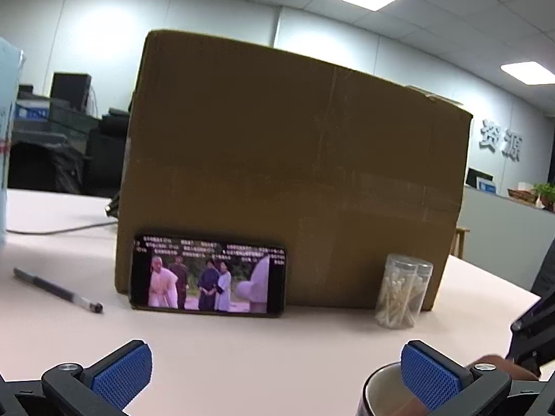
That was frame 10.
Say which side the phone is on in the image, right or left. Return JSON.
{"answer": "left"}
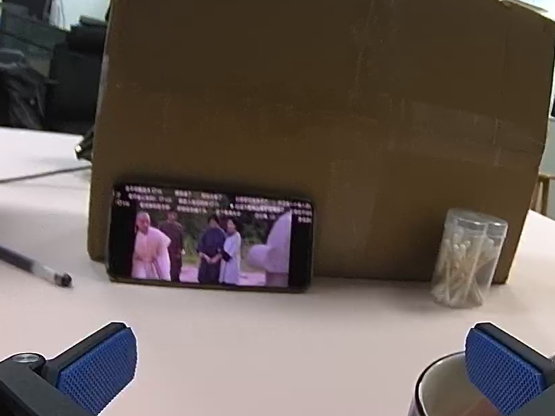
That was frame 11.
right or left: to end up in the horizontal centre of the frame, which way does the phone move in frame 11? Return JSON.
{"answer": "right"}
